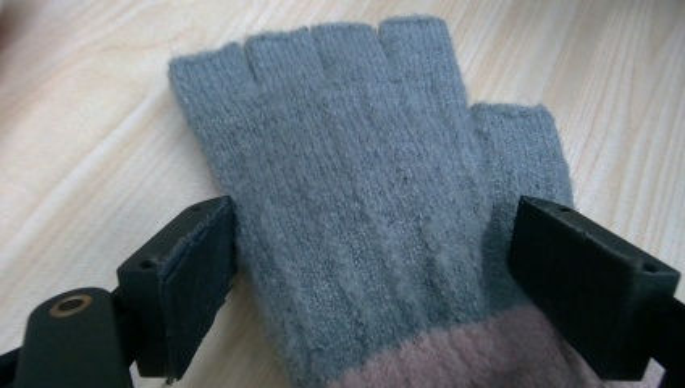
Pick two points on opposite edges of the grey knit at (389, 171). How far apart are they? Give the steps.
Real size ~ 8.8 cm
Edges: (331, 24), (449, 323)
Apparent size = sqrt((449 - 331)**2 + (323 - 24)**2) = 321 px
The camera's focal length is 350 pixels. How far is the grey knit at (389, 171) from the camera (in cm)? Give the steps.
Distance = focal length * real size / apparent size = 350 * 8.8 / 321 = 9.6 cm
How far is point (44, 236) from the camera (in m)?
0.100
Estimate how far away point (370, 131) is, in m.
0.092
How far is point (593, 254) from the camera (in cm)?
6.7
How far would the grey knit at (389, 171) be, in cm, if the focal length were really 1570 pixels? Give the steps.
Distance = focal length * real size / apparent size = 1570 * 8.8 / 321 = 43.0 cm
